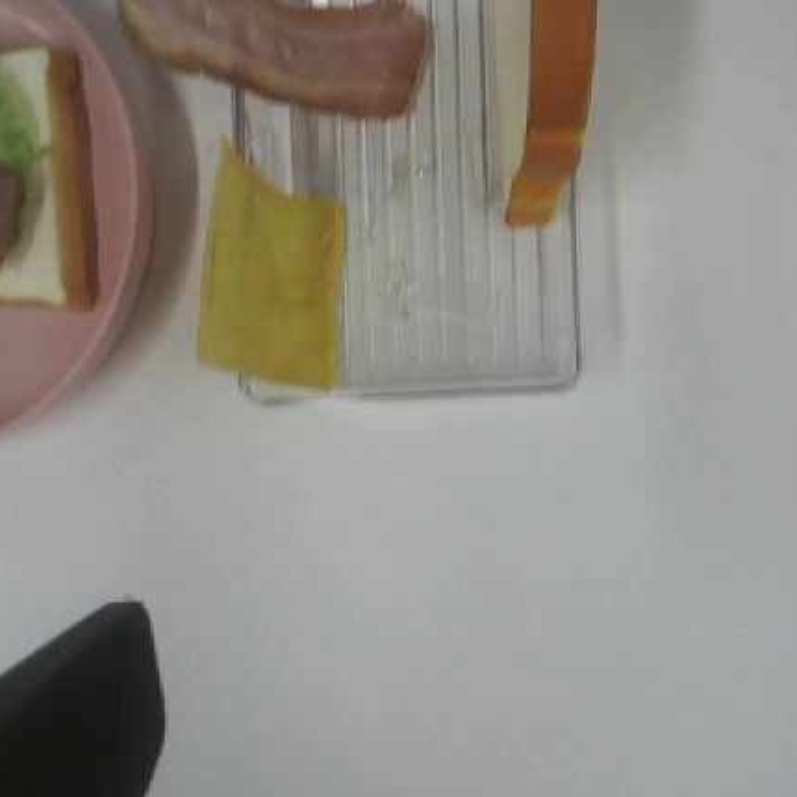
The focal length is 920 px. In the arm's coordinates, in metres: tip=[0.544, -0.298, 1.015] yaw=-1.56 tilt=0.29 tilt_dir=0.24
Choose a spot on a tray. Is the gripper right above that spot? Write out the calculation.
Tray: pixel (456, 301)
Spot straight below the gripper: (524, 432)
Error right in the image ≈ -0.029 m
Error up in the image ≈ 0.056 m
Image right, in the arm's axes = (cos(yaw), sin(yaw)) = (cos(-1.56), sin(-1.56)) = (0.011, -1.000)
Image up, in the arm's axes = (-sin(yaw), cos(yaw)) = (1.000, 0.011)
Move = error right × image right + error up × image up = -0.029 × (0.011, -1.000) + 0.056 × (1.000, 0.011) = (0.056, 0.030) m
Target = tip + move = (0.544, -0.298) + (0.056, 0.030) = (0.600, -0.268) m
Distance to move = √(0.056² + 0.030²) = 0.064 m
Lined up (within 0.02 m)? 0.064 ≥ 0.02, so no
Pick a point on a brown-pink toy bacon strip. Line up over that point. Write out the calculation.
Brown-pink toy bacon strip: pixel (325, 60)
Spot straight below the gripper: (524, 432)
Error right in the image ≈ -0.085 m
Error up in the image ≈ 0.157 m
Image right, in the arm's axes = (cos(yaw), sin(yaw)) = (cos(-1.56), sin(-1.56)) = (0.011, -1.000)
Image up, in the arm's axes = (-sin(yaw), cos(yaw)) = (1.000, 0.011)
Move = error right × image right + error up × image up = -0.085 × (0.011, -1.000) + 0.157 × (1.000, 0.011) = (0.156, 0.087) m
Target = tip + move = (0.544, -0.298) + (0.156, 0.087) = (0.700, -0.211) m
Distance to move = √(0.156² + 0.087²) = 0.179 m
Already lined up (within 0.02 m)? 0.179 ≥ 0.02, so no
